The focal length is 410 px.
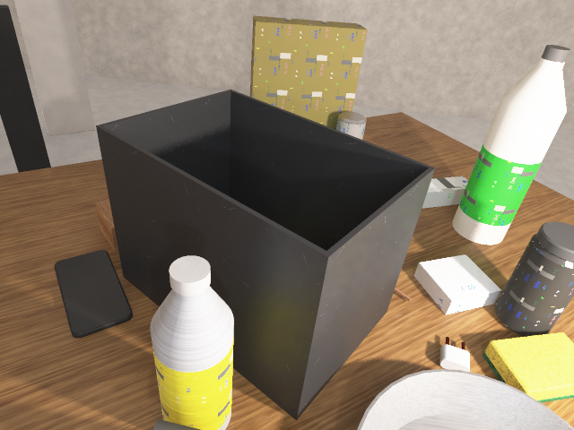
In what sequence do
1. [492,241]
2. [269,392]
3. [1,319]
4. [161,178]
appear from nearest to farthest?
[161,178], [269,392], [1,319], [492,241]

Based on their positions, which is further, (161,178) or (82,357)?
(82,357)

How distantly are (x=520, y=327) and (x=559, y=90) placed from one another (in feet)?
1.076

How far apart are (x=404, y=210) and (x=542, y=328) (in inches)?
11.17

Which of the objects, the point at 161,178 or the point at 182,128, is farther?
the point at 182,128

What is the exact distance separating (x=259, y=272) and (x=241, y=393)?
165 mm

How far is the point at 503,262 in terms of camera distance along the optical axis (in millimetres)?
670

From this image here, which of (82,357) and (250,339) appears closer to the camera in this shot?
(250,339)

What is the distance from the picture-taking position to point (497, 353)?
0.485 meters

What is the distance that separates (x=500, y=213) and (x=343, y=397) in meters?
0.411

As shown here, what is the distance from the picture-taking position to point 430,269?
594mm

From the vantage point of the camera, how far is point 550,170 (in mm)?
2417

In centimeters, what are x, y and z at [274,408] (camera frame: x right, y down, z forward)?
(-1.3, 20.2, 43.0)

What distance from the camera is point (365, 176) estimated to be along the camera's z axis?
48.5 cm

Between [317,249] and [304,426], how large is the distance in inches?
8.70

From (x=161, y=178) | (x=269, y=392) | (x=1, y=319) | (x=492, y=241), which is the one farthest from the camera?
(x=492, y=241)

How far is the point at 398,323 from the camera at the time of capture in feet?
1.776

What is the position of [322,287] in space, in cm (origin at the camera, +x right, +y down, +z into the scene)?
(2.7, 5.5, 31.4)

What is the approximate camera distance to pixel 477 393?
0.434 meters

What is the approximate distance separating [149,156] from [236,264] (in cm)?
13.4

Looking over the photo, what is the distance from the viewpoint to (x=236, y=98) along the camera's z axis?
0.568 meters

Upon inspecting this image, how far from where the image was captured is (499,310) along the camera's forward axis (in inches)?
21.98

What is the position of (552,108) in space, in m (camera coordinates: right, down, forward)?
(0.366, -0.147, 0.571)
